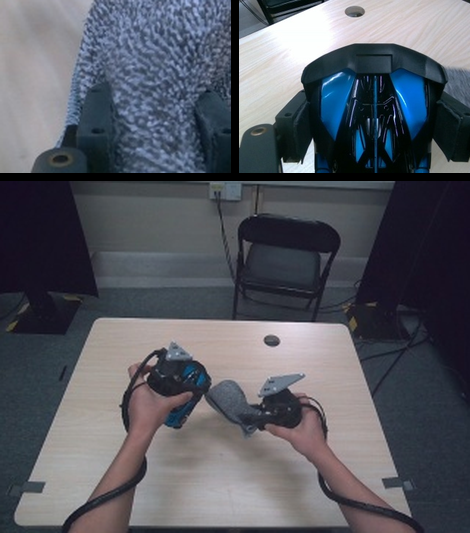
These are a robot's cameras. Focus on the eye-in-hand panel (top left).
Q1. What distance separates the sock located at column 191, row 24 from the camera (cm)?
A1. 9.2 centimetres

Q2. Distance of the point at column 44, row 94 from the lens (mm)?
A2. 212 millimetres

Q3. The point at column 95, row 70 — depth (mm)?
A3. 112 millimetres

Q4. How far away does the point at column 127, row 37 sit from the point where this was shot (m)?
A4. 0.099 metres

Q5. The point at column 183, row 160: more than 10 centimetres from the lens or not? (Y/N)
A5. N

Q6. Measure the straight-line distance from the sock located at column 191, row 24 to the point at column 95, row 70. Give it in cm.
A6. 3.7 centimetres

